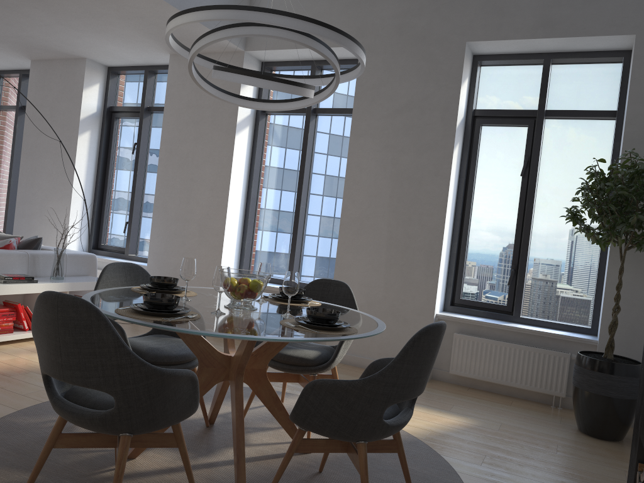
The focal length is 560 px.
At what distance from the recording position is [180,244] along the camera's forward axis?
611 centimetres

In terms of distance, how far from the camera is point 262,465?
2800 millimetres

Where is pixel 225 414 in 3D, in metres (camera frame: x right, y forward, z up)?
(-0.60, 3.48, -1.08)

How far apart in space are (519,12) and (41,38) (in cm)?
502

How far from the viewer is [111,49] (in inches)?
250

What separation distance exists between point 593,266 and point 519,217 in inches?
29.4

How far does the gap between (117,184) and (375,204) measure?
372cm

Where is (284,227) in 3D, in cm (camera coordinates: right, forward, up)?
(-41, 610, 15)

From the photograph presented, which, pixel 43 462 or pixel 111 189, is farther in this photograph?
pixel 111 189

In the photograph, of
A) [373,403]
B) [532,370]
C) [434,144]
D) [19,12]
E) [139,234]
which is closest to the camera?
[373,403]

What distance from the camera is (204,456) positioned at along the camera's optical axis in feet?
9.27

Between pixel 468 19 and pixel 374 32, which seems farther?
pixel 374 32

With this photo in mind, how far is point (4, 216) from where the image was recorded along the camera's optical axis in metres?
8.06

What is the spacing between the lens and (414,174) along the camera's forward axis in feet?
16.5

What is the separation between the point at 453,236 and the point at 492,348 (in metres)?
1.08

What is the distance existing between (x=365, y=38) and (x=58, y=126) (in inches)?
162

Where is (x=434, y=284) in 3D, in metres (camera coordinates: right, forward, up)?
(0.99, 4.91, -0.38)

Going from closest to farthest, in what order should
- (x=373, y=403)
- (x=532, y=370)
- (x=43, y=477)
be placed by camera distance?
(x=373, y=403)
(x=43, y=477)
(x=532, y=370)

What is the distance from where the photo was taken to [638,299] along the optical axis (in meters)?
4.25

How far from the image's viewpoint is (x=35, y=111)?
7.17 m

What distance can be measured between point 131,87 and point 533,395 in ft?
19.2

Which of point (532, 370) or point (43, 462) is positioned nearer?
point (43, 462)

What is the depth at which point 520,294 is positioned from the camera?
4930mm
